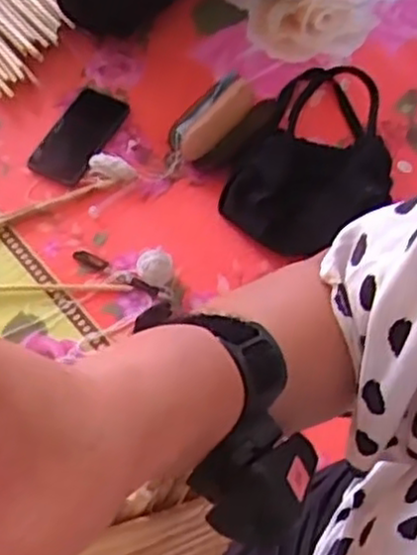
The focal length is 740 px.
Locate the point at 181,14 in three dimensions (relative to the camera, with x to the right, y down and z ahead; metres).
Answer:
(-0.042, -0.400, 1.178)

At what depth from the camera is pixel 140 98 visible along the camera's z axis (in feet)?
3.629

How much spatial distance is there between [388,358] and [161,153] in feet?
2.503

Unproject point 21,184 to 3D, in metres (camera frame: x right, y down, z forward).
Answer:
(-0.256, -0.126, 1.023)

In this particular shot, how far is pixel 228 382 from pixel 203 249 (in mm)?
701

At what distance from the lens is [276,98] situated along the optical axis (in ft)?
3.681

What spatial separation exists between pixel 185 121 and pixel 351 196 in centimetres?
27.5

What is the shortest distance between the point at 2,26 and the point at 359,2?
1.833 ft

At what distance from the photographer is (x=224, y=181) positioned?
1.027 metres

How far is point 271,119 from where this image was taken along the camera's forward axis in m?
1.127

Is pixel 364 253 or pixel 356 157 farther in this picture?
pixel 356 157

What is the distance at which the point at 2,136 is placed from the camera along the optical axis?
104.8 cm

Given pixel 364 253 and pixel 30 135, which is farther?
pixel 30 135

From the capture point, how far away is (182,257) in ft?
3.203

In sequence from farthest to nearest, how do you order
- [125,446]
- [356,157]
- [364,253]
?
[356,157] → [364,253] → [125,446]

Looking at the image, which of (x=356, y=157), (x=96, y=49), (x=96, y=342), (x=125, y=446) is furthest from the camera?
(x=96, y=49)

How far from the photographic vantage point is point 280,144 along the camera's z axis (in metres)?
1.014

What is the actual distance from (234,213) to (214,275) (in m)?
0.083

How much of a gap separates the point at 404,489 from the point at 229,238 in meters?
0.646

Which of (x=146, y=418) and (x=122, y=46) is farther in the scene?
(x=122, y=46)

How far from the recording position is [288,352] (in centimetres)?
37.2

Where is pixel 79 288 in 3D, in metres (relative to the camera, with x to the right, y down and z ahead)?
(-0.164, 0.015, 0.941)

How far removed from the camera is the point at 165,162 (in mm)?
1037
